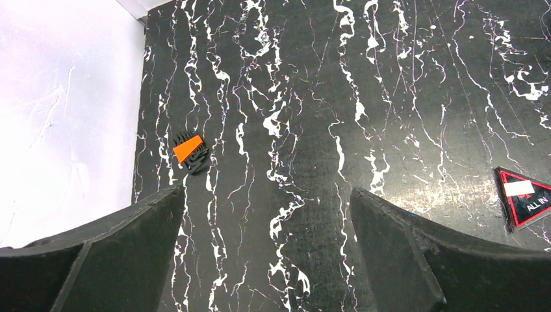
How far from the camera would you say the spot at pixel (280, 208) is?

Approx. 378 mm.

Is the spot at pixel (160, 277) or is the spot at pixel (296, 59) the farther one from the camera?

The spot at pixel (296, 59).

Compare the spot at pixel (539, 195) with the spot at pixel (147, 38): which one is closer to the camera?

The spot at pixel (539, 195).

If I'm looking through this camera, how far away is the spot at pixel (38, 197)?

Approx. 367 mm.

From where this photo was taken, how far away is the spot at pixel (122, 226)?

Approx. 89 mm.

